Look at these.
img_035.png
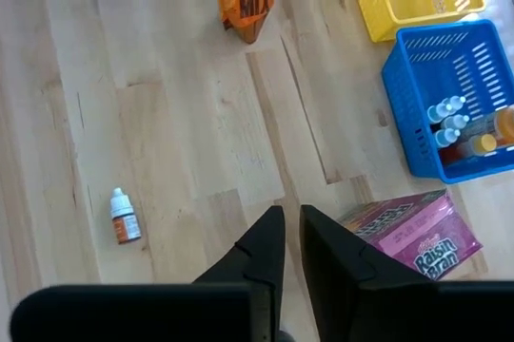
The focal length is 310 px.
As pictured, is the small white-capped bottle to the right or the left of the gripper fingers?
left
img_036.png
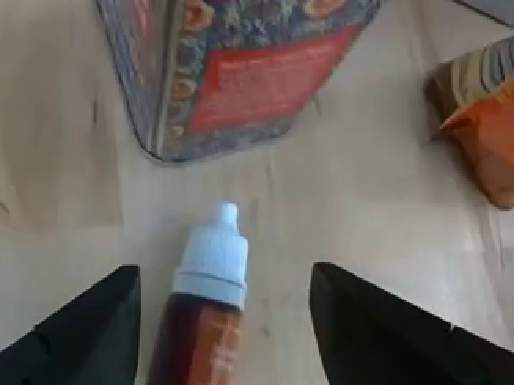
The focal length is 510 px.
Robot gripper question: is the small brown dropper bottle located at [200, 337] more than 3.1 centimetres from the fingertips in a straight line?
nope
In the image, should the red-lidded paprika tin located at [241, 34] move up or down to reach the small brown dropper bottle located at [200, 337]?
down
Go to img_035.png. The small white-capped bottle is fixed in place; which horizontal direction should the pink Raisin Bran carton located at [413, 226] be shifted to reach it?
left
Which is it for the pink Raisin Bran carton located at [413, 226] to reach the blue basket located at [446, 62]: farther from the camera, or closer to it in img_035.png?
farther
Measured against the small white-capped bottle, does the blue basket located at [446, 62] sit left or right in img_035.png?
right
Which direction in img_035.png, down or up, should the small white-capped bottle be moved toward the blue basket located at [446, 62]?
up
